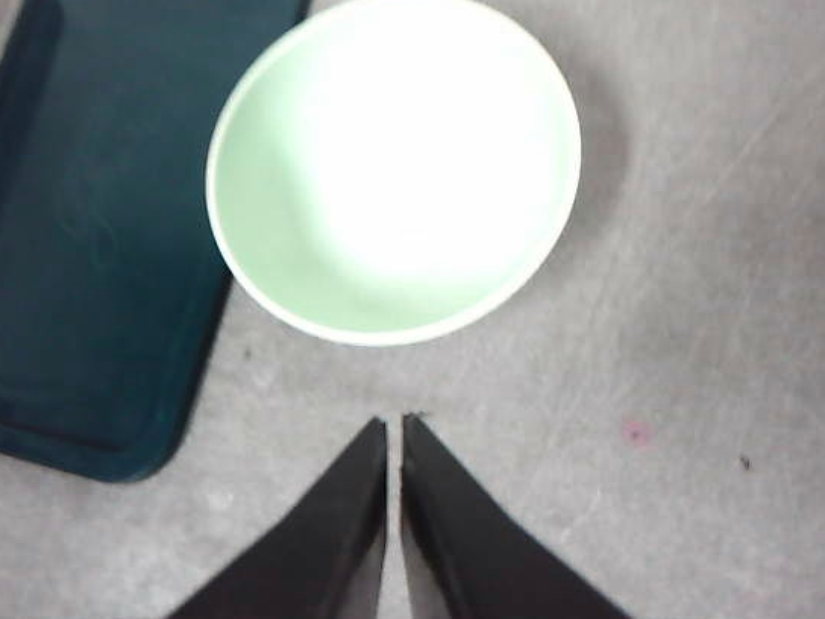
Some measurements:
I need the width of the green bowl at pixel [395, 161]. Close to 13.6 centimetres.
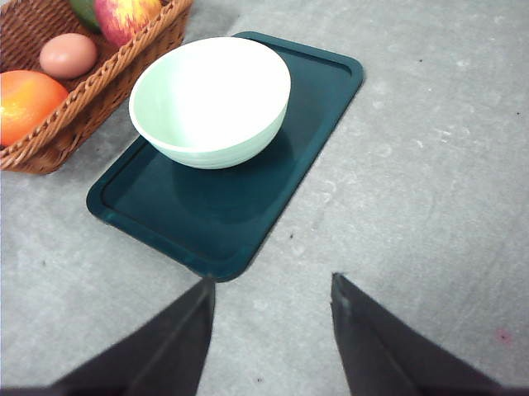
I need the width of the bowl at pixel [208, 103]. Close to 12.5 centimetres.
